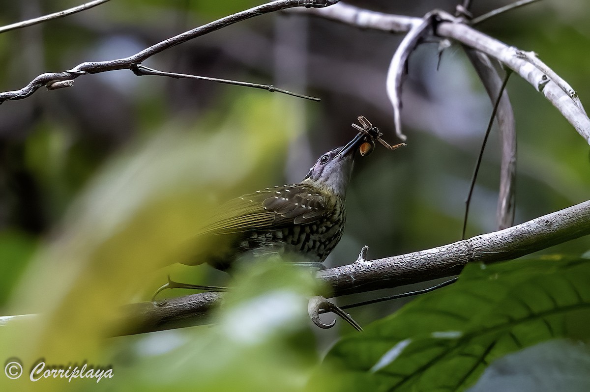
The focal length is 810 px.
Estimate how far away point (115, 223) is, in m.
0.299
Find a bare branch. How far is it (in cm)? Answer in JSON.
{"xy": [254, 85], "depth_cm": 42.9}
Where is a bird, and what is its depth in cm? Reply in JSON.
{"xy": [283, 217], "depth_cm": 53.3}
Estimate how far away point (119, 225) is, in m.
0.298
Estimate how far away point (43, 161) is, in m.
0.664
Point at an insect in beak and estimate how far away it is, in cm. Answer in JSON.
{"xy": [371, 136], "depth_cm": 50.5}
